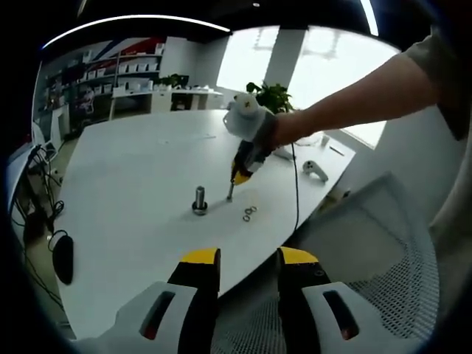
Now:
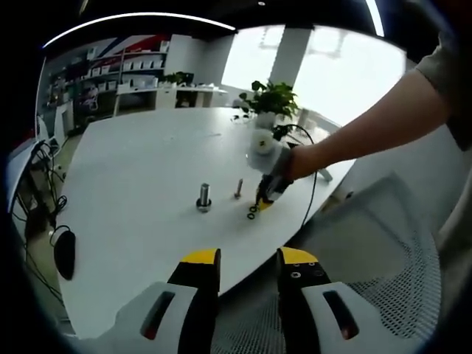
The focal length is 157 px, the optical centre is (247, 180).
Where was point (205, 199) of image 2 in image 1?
[201, 202]
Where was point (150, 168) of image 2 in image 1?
[145, 172]
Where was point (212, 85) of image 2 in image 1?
[206, 88]
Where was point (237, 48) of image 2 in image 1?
[231, 50]
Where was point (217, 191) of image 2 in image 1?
[212, 194]
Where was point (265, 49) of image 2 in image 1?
[259, 50]
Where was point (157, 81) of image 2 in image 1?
[152, 84]
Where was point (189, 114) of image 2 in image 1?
[184, 117]
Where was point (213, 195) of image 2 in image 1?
[208, 198]
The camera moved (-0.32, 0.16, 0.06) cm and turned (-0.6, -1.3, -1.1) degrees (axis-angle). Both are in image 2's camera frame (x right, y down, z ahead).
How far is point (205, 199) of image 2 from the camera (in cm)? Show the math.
In image 1: (201, 202)
Lens distortion: small
With the camera's turn undone = (201, 202) rotated by (0.6, 1.3, 1.1) degrees = (205, 199)
Parallax in x = 205 - 205 = 0 px, too small to triangulate
Depth ≈ 33.6 cm
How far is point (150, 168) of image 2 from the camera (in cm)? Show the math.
In image 1: (145, 172)
Lens distortion: too large to triangulate
Depth ≈ 42.3 cm
